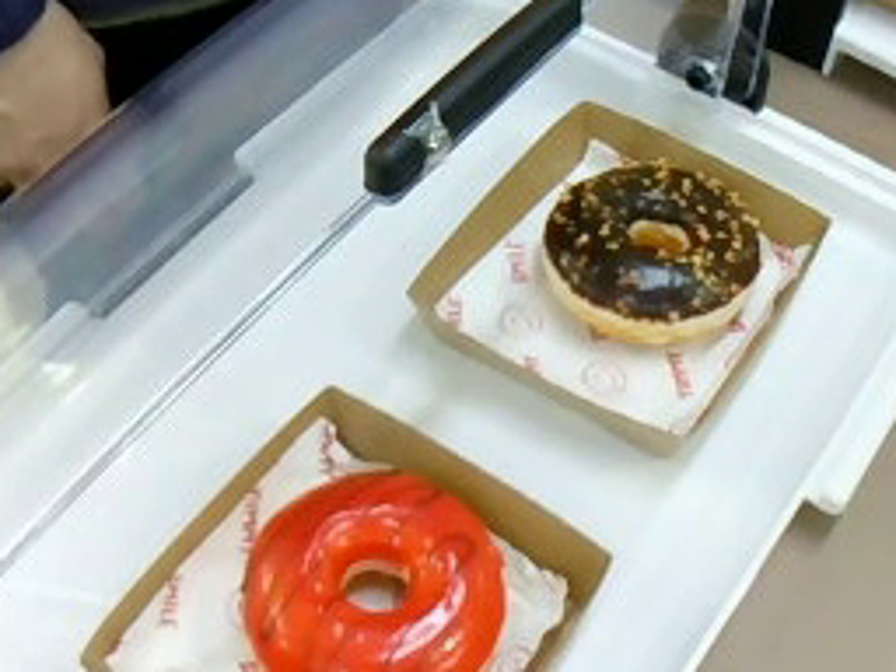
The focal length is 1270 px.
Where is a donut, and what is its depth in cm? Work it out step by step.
Pixel: (355, 663)
Edge pixels: (243, 596), (502, 596)
Apparent size = 502 - 243 = 259 px
Real size ~ 8.9 cm
Depth = focal length * real size / apparent size = 1270 * 8.9 / 259 = 43.6 cm
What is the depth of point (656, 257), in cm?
53.0
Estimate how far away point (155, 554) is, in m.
0.459
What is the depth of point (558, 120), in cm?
56.3
